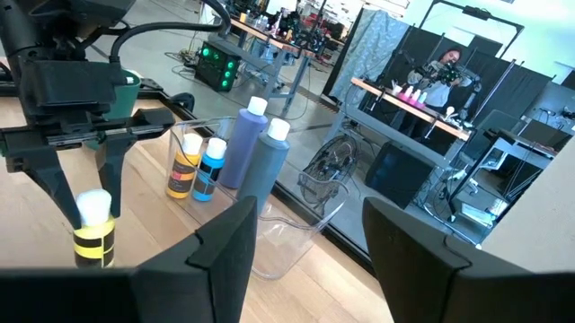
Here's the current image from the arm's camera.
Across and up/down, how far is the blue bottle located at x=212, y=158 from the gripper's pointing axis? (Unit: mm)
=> 119 to the left; 93 down
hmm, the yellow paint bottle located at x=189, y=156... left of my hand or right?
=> left
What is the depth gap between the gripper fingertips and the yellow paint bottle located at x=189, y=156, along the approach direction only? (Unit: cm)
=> 29.6
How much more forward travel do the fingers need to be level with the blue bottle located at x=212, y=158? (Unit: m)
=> 0.304
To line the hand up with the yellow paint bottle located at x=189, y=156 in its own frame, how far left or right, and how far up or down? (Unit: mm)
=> 150 to the left; 88 down
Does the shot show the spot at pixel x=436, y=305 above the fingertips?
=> no
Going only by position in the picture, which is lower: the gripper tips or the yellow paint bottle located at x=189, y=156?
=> the gripper tips
